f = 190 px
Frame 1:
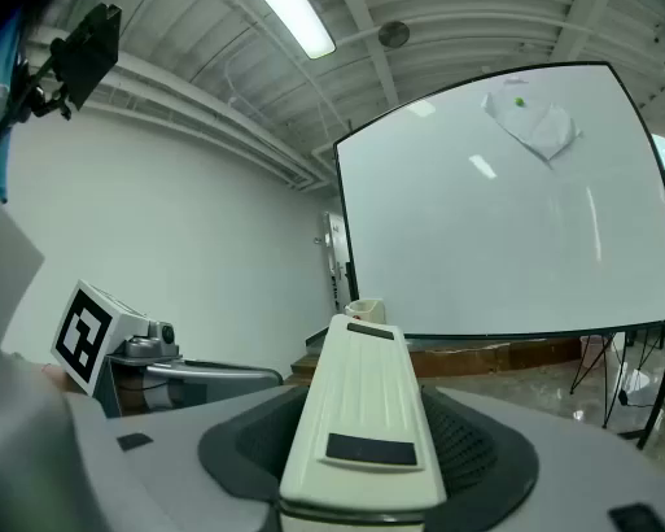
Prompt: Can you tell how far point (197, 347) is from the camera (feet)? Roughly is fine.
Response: Around 5 ft.

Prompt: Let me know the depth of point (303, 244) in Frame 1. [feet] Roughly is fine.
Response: The depth is 10 ft.

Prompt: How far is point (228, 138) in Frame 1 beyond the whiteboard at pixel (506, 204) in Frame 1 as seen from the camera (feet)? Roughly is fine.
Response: Close to 4 ft.

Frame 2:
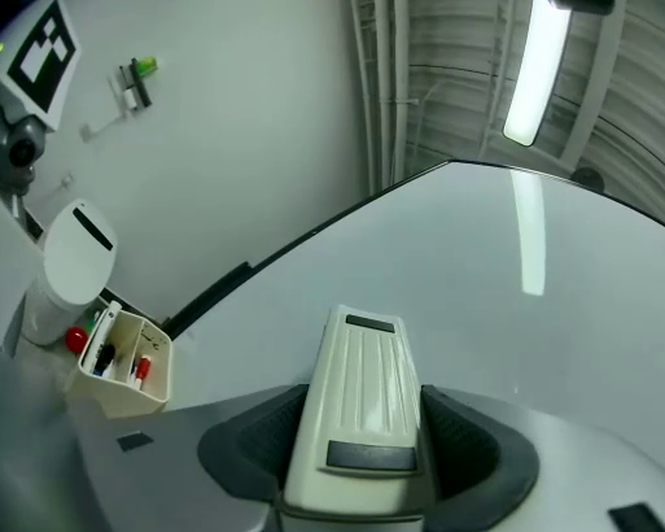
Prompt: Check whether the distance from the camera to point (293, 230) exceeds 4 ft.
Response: Yep.

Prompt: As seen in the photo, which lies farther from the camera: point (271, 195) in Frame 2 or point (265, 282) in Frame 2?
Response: Point (271, 195) in Frame 2, by depth.

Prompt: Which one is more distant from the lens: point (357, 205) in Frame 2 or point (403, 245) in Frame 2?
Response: Point (357, 205) in Frame 2, by depth.

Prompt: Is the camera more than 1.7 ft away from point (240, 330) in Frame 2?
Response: Nope.

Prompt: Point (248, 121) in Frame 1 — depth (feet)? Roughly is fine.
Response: The camera is 5 ft from point (248, 121) in Frame 1.

